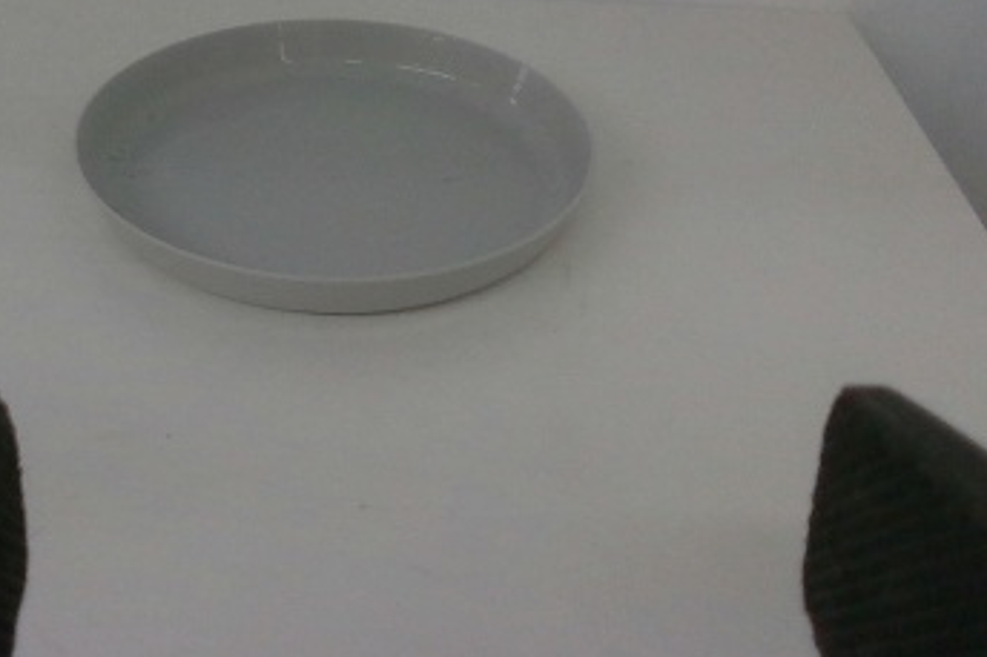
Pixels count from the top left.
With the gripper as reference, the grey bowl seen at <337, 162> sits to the left.
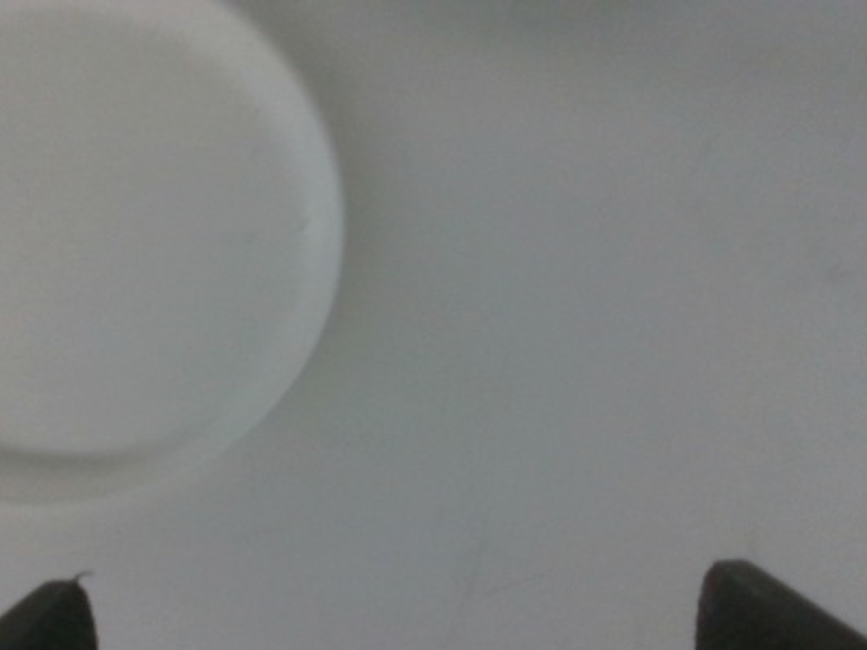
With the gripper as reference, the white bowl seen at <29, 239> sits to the left.
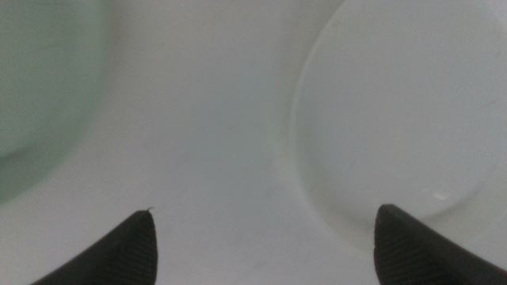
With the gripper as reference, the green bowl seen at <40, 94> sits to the left.
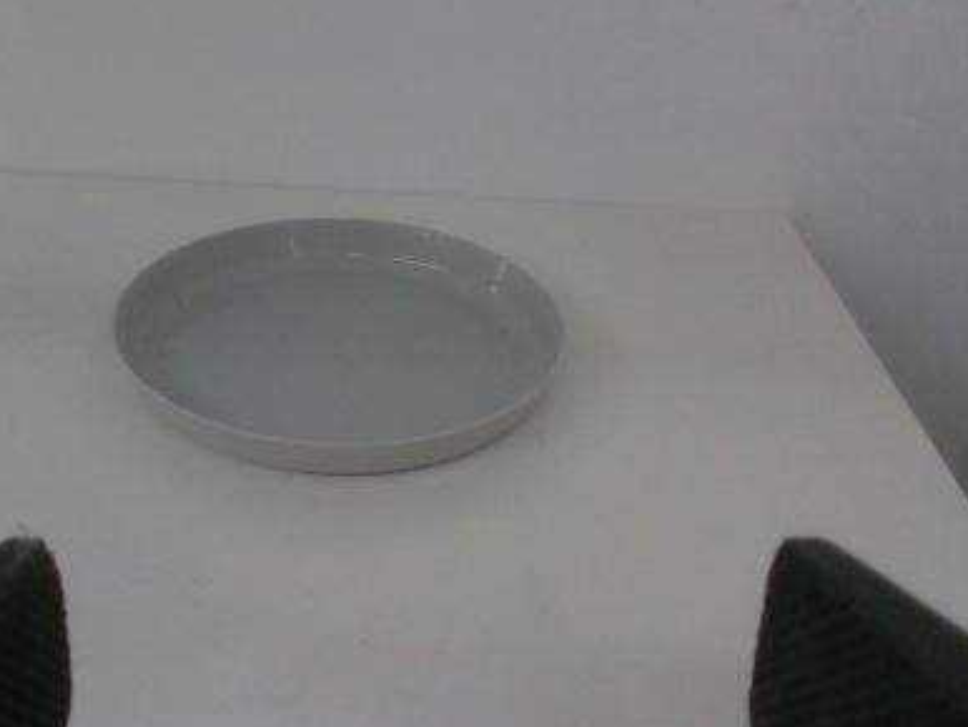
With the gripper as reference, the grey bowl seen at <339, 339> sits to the left.
